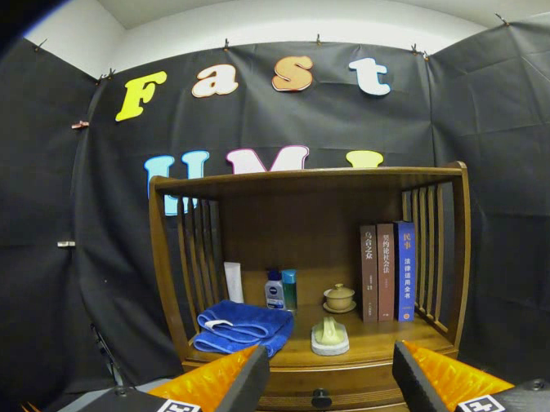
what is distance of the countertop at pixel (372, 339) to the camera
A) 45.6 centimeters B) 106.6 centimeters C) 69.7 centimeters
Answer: A
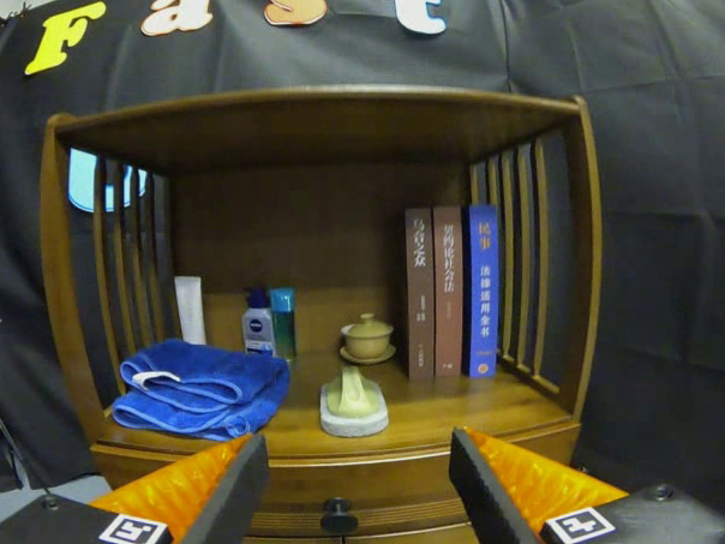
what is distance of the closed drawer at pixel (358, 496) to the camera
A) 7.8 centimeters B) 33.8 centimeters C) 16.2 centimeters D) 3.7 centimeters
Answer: B
